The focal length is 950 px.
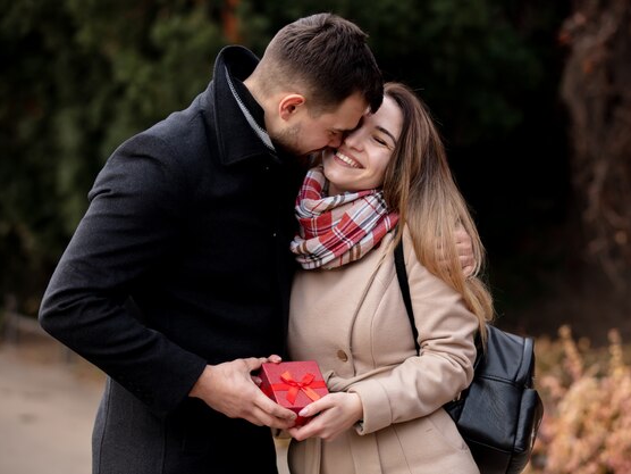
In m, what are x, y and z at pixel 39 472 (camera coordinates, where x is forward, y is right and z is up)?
(5.91, -1.73, -1.47)

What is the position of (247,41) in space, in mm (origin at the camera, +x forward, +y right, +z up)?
(6512, -465, 1344)

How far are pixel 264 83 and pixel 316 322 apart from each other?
0.66 m

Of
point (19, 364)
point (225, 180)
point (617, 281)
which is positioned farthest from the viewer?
point (19, 364)

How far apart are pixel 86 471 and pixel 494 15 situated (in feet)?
16.2

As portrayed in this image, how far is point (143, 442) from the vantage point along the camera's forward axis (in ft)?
8.13

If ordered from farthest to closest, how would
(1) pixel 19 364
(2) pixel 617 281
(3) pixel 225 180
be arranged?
(1) pixel 19 364
(2) pixel 617 281
(3) pixel 225 180

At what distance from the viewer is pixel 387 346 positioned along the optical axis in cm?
253

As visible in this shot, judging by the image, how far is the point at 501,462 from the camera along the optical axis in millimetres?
2595

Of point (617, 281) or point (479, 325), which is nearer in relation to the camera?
point (479, 325)

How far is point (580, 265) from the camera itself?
33.7ft

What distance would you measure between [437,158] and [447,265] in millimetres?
354

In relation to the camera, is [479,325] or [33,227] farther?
[33,227]

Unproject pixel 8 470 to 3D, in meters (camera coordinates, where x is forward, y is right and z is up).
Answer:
(5.91, -1.92, -1.45)

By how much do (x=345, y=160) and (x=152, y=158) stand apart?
1.92ft

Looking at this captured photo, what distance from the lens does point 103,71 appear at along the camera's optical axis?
797 centimetres

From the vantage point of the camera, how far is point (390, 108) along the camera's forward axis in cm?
267

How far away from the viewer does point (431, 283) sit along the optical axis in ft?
8.19

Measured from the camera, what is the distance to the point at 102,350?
7.35ft

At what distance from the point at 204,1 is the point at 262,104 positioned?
4.44 m

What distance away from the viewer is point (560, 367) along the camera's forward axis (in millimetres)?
6385

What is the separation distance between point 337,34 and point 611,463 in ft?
9.27
